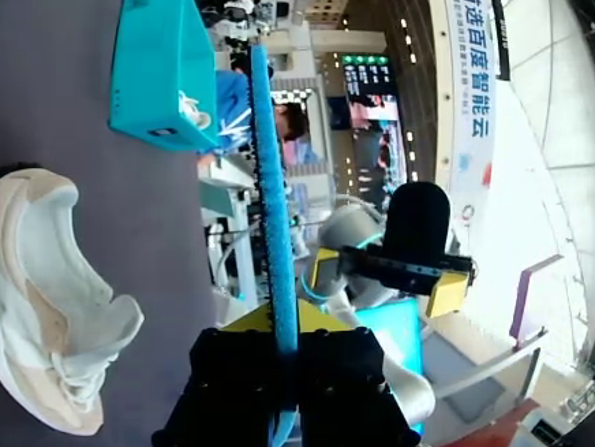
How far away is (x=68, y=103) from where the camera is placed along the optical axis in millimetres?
283

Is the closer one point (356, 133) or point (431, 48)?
point (431, 48)

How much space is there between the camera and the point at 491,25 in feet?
14.294

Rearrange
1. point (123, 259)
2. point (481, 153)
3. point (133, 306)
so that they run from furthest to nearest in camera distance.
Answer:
point (481, 153) > point (123, 259) > point (133, 306)

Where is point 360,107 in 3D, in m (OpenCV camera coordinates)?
(1.633, -2.912, 6.791)

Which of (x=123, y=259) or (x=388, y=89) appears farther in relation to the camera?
(x=388, y=89)

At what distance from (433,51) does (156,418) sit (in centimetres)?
699.8

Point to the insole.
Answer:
(269,157)

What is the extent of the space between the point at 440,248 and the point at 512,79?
7.122m

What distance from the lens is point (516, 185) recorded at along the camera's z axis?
4.886 m

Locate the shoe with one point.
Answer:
(44, 293)

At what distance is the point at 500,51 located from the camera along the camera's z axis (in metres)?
4.487

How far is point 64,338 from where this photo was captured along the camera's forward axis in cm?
15.5

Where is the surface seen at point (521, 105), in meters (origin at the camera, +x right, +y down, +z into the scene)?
(4.954, -2.368, 4.500)

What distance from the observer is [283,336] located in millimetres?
81

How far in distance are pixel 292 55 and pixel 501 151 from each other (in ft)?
18.862

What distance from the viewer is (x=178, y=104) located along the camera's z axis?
41.5 cm

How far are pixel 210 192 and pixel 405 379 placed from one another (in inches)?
41.57

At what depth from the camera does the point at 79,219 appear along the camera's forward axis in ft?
1.072
